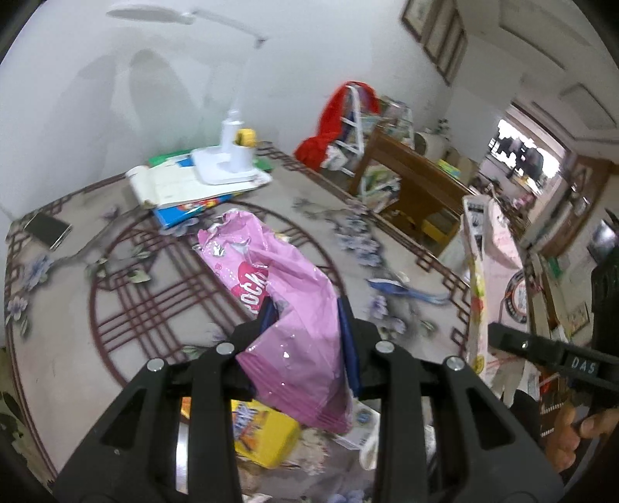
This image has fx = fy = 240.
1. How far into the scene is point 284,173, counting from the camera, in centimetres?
65.5 centimetres
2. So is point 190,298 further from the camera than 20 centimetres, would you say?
yes
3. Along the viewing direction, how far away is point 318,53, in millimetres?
689 millimetres
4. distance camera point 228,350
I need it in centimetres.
7.5 centimetres
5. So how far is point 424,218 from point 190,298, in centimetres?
58.3 centimetres
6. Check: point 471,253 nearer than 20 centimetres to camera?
yes
